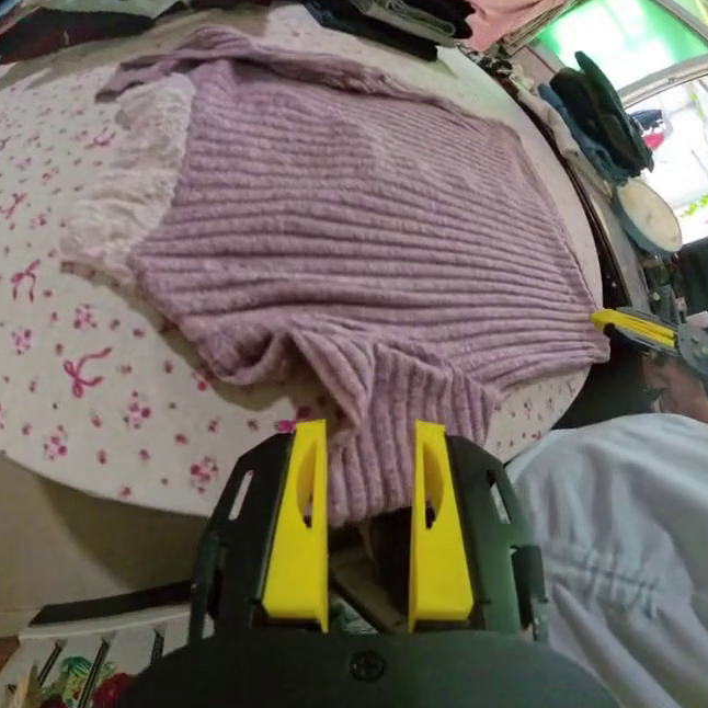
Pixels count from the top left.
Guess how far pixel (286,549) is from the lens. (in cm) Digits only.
6.5
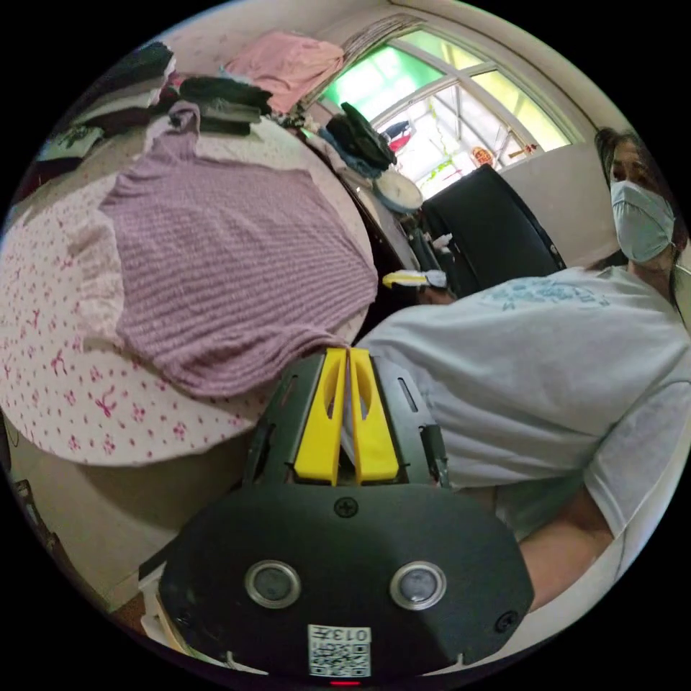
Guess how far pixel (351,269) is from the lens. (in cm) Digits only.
54.7
